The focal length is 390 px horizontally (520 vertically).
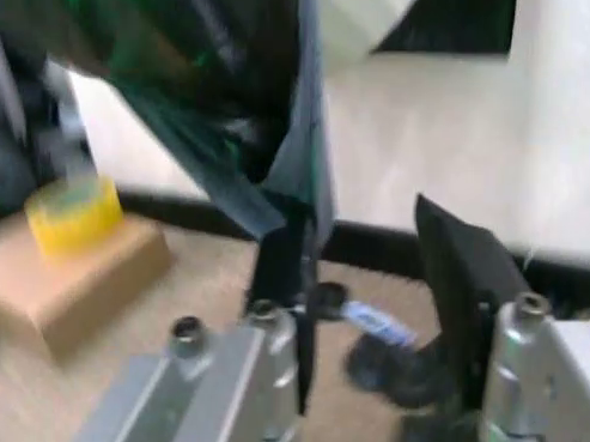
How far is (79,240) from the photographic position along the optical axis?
0.591m

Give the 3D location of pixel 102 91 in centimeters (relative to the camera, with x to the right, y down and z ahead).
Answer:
(-33.9, -17.1, 71.2)

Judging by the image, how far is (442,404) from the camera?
33.9 cm

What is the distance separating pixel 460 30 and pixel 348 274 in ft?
0.870

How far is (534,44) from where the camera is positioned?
13.17 inches

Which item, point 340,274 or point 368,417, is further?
point 340,274

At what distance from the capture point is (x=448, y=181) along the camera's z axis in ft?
1.374

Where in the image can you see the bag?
[295,174]

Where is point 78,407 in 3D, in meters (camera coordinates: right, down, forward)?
(-0.234, 0.152, 0.437)

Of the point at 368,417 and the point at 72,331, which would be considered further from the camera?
the point at 72,331

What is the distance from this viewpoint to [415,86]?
0.405m

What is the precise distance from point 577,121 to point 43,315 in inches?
23.58

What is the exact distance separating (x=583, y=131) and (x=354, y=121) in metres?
0.232

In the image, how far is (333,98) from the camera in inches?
18.30

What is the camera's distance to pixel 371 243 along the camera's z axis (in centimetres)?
49.8

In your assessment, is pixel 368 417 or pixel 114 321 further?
pixel 114 321

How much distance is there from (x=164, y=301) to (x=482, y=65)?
1.486 feet

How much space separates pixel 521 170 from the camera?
374 millimetres
